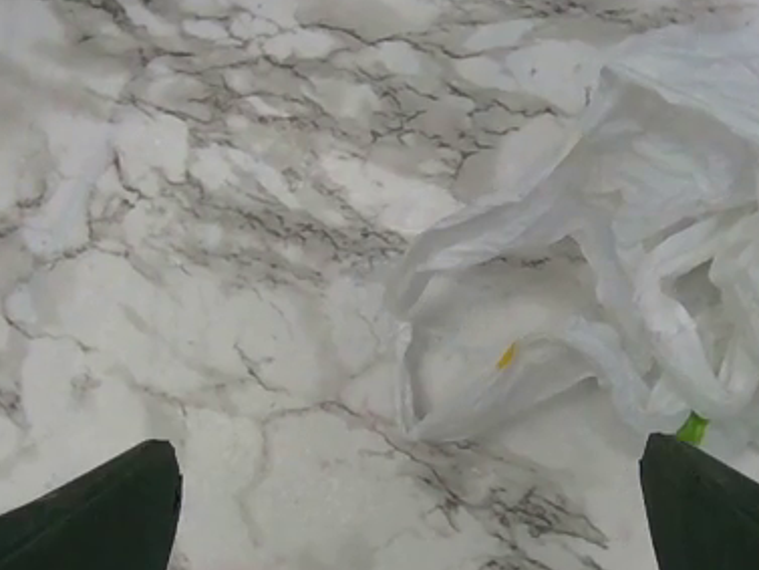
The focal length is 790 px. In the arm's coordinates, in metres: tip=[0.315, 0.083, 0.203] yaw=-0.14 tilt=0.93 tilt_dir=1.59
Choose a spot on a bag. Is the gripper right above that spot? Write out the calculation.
Bag: pixel (731, 141)
Spot straight below the gripper: (517, 414)
Gap right in the image ≈ 0.079 m
Gap up in the image ≈ 0.091 m
Image right, in the arm's axes = (cos(yaw), sin(yaw)) = (cos(-0.14), sin(-0.14)) = (0.990, -0.140)
Image up, in the arm's axes = (-sin(yaw), cos(yaw)) = (0.140, 0.990)
Move = gap right · image right + gap up · image up = 0.079 · (0.990, -0.140) + 0.091 · (0.140, 0.990) = (0.091, 0.079) m
Goal = tip + move = (0.315, 0.083) + (0.091, 0.079) = (0.406, 0.162) m
Length of the move = √(0.091² + 0.079²) = 0.121 m
Lined up (within 0.02 m)? 0.121 ≥ 0.02, so no
